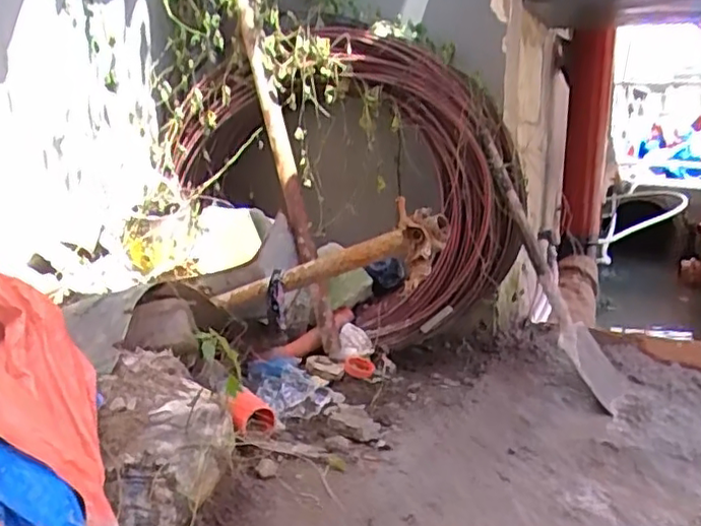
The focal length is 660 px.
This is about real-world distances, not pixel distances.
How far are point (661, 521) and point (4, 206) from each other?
142.4 cm

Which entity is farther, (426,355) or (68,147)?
(426,355)

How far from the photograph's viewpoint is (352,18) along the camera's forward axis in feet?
4.353

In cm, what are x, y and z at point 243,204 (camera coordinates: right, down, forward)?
(-28.1, -15.3, 171.8)

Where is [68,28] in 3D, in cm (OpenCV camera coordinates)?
(-57.4, -47.6, 133.4)

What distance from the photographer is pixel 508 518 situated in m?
1.102

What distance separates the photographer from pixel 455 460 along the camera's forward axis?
1329 millimetres

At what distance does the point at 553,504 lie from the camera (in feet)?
3.739

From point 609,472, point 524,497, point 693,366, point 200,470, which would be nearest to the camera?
point 200,470

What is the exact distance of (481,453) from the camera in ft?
4.406

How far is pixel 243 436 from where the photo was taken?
3.975ft

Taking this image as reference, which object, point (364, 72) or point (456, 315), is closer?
point (364, 72)

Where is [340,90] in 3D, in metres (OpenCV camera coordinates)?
(-0.021, -0.369, 1.404)

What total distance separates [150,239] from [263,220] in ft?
0.996

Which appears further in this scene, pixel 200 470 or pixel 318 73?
pixel 318 73

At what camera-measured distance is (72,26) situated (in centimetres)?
132.8

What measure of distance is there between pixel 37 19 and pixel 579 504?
1376mm

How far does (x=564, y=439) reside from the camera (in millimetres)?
1431

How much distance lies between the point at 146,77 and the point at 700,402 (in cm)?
163.8

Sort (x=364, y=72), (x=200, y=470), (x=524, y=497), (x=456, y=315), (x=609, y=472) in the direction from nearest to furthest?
(x=200, y=470) → (x=524, y=497) → (x=609, y=472) → (x=364, y=72) → (x=456, y=315)

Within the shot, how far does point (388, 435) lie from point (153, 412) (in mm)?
574

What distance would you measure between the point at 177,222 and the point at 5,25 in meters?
0.525

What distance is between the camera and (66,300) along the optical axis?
4.148 feet
